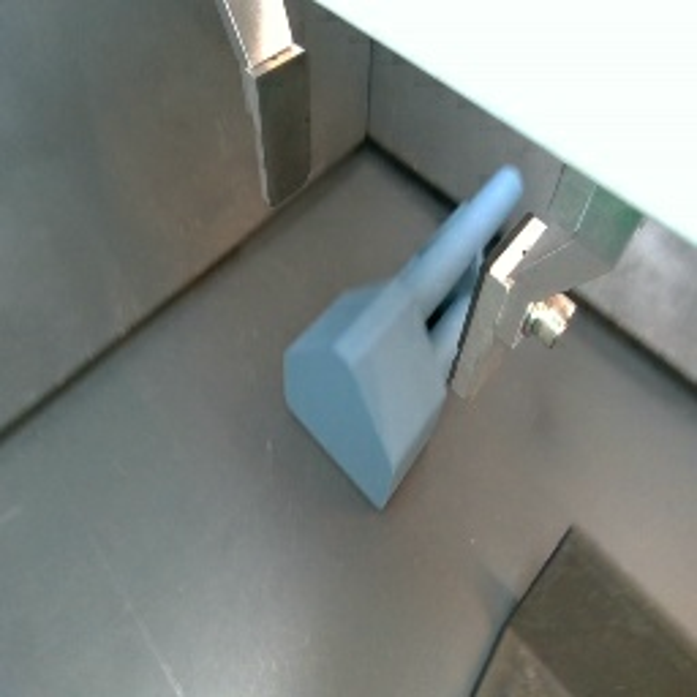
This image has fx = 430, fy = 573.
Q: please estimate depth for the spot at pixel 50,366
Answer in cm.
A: About 20.7 cm.
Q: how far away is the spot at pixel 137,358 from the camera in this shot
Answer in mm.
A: It's roughly 229 mm from the lens.
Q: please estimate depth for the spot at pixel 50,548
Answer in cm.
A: The spot at pixel 50,548 sits about 18.3 cm away.
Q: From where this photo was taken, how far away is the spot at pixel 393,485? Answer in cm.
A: About 18.4 cm from the camera.
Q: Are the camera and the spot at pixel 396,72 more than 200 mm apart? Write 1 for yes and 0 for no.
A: 1
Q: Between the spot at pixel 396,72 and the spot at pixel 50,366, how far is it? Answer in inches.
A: Around 10.1 in.
